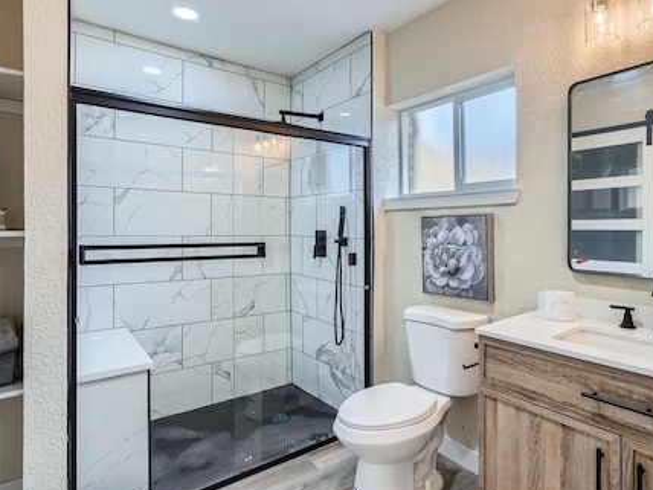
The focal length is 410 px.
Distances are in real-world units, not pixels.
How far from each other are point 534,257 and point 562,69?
2.69 ft

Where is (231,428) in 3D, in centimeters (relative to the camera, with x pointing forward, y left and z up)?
(265, 58, -112)

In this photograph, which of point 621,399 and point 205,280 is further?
point 205,280

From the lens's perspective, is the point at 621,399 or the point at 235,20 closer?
the point at 621,399

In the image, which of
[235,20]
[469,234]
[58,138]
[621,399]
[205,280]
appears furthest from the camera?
[205,280]

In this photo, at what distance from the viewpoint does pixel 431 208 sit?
2.27m

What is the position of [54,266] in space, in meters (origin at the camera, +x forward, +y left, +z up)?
(1.64, 1.02, -0.08)

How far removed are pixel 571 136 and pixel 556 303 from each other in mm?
694

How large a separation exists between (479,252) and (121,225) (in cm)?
209

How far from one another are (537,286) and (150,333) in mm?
2258

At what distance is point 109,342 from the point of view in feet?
7.63

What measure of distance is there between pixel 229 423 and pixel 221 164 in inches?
66.1

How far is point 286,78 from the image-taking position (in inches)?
129

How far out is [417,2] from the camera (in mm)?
2163

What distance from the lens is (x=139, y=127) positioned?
2.60 m

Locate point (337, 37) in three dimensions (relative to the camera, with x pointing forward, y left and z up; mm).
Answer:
(2603, -79, 1339)

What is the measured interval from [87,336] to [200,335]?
0.67m

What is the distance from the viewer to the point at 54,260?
163cm

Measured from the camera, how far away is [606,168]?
1.55 metres

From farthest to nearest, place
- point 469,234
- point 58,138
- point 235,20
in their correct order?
point 235,20 → point 469,234 → point 58,138

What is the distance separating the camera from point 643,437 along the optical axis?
1124 mm

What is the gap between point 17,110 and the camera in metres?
1.89

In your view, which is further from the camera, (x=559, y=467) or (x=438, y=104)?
(x=438, y=104)
